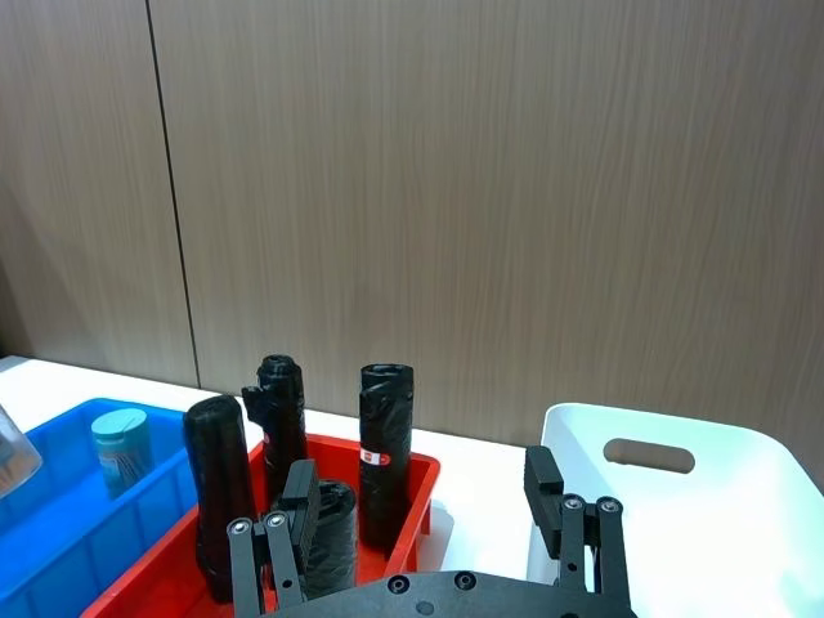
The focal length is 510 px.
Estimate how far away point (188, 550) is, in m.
0.384
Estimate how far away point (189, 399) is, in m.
0.717
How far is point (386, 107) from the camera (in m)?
0.548
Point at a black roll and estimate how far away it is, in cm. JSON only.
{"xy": [388, 385], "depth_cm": 41.7}
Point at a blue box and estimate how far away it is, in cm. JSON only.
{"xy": [70, 540], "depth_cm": 36.5}
